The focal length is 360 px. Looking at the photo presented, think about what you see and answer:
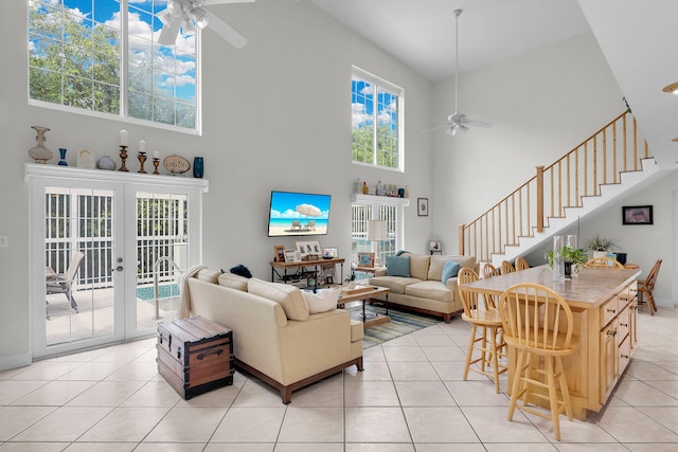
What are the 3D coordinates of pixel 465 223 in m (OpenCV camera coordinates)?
(3.03, -0.05, 8.58)

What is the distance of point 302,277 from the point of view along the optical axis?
5.87 meters

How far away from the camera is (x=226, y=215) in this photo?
517 cm

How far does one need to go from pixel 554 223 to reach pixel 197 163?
6.05 meters

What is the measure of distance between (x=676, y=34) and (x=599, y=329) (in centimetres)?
189

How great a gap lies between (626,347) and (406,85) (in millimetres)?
6782

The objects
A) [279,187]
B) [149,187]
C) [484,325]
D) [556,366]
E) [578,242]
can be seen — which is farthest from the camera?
[578,242]

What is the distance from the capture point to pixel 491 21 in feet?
21.4

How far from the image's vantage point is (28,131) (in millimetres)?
3672

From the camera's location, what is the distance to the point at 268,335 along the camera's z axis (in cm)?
298

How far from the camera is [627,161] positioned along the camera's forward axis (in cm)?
646

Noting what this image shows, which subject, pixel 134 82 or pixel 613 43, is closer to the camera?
pixel 613 43

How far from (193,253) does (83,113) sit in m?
2.04

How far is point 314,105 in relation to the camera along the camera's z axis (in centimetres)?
640

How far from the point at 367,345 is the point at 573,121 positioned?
20.5 feet

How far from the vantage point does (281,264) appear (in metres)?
5.50

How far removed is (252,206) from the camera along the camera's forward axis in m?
5.49

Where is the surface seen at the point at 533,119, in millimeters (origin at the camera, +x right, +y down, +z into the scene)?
(4128, -2272, 7605)

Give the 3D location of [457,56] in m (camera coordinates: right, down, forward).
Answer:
(2.56, -3.67, 7.77)

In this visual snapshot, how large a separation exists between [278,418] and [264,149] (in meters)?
4.04

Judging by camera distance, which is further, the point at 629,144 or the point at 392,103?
the point at 392,103

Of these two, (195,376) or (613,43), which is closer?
(613,43)

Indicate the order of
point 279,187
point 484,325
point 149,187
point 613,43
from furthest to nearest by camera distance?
point 279,187 → point 149,187 → point 484,325 → point 613,43
